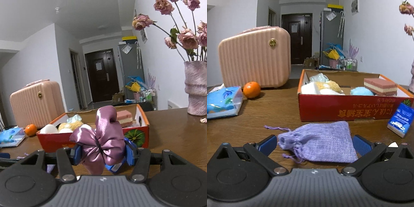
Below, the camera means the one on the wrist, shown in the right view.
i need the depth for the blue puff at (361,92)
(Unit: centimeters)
Around 35.4 centimetres.
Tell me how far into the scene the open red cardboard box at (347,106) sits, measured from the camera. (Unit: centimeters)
Around 25.5 centimetres.
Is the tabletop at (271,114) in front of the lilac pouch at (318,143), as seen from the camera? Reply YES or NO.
NO.
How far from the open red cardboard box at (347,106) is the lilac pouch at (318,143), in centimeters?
Around 11.8 centimetres.
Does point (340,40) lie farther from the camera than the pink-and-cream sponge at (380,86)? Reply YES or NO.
YES.
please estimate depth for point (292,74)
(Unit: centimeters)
Around 338.9 centimetres.
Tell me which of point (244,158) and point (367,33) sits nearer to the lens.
Point (244,158).
